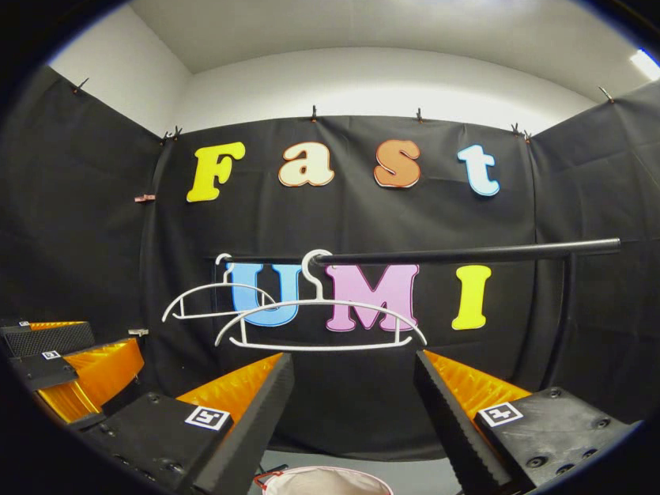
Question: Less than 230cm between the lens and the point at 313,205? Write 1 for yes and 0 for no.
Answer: 1

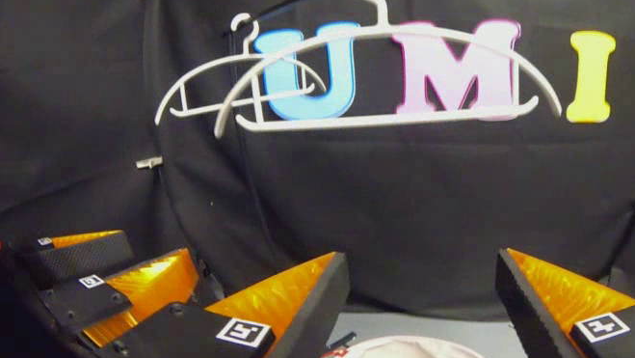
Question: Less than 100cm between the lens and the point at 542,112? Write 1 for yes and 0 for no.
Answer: 1

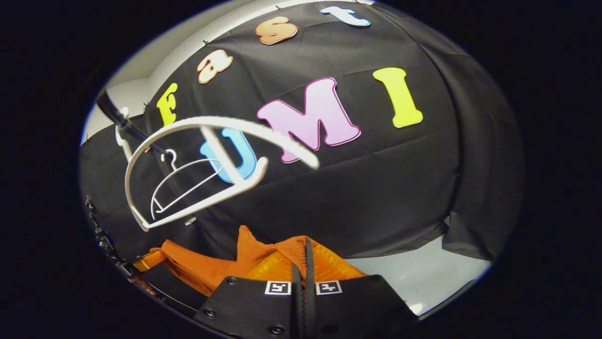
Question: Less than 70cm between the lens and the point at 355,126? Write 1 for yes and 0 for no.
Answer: 1

